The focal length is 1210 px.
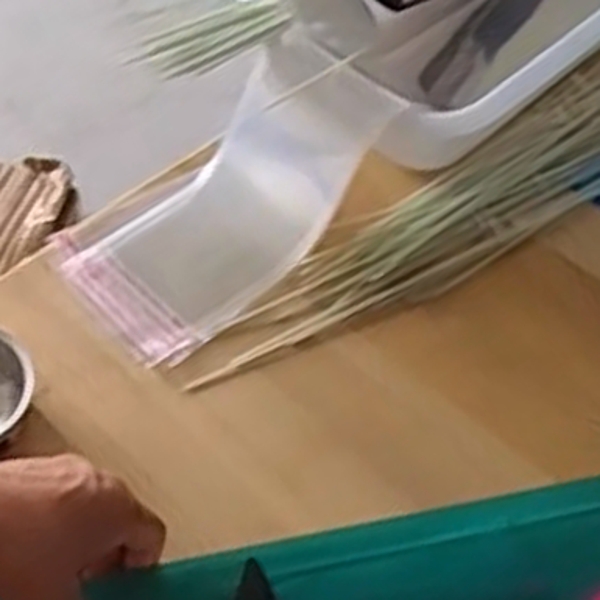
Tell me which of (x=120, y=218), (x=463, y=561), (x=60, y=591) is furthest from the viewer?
(x=120, y=218)

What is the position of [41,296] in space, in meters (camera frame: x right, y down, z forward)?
(-0.156, -0.002, 0.718)

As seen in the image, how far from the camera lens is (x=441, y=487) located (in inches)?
26.30

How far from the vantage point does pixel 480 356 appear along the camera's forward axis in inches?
28.16

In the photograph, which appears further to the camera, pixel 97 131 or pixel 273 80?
pixel 97 131

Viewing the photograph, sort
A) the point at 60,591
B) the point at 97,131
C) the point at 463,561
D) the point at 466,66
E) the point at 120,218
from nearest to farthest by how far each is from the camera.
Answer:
the point at 60,591
the point at 463,561
the point at 120,218
the point at 466,66
the point at 97,131

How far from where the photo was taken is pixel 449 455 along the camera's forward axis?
678 mm

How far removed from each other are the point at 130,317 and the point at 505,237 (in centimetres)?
23.7

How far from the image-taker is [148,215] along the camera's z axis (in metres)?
0.770

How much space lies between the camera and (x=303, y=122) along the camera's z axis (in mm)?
747

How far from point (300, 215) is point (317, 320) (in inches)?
2.62

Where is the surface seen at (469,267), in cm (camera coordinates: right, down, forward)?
(10.3, -2.0, 75.0)

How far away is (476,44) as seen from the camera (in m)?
0.924

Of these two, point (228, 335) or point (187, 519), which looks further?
point (228, 335)

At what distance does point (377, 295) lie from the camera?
734 millimetres

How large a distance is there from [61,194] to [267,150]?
0.353 meters

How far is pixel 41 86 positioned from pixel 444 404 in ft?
3.556

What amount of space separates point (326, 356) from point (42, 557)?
23.3cm

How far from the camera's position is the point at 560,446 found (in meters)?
0.680

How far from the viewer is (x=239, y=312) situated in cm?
72.3

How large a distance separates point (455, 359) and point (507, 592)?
0.484 feet

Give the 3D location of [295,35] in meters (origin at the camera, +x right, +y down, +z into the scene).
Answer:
(-0.003, -0.166, 0.759)

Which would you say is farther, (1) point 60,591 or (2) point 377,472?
(2) point 377,472
